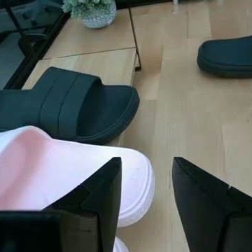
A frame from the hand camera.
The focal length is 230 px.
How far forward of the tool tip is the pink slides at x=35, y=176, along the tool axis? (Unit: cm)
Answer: 11.0 cm
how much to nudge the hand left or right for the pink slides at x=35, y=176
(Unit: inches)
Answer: left: 4.2 in
